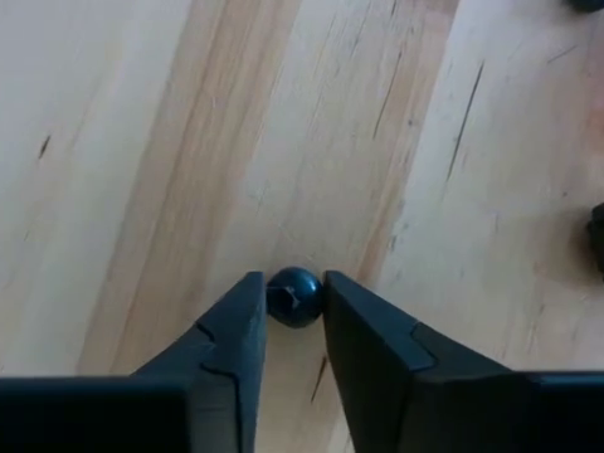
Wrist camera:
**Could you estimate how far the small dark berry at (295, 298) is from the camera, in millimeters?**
103 millimeters.

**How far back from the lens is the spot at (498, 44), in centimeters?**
12.3 centimeters.

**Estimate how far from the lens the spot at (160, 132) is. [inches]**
4.3 inches.

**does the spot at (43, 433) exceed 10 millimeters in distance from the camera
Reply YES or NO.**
YES.

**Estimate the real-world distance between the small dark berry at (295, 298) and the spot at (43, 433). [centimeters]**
7.2 centimeters.

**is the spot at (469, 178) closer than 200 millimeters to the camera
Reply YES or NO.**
YES.

